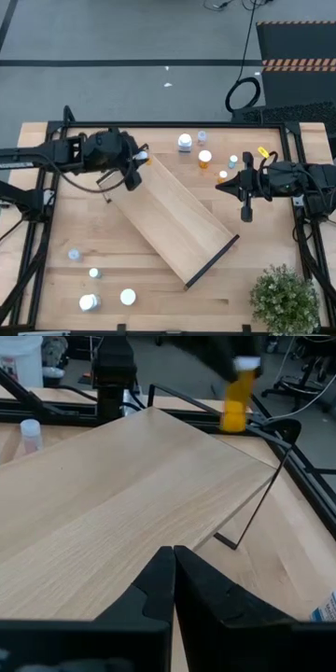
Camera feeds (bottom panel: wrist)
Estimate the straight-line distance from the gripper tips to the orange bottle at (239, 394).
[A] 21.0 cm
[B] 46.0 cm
[A] 21.0 cm
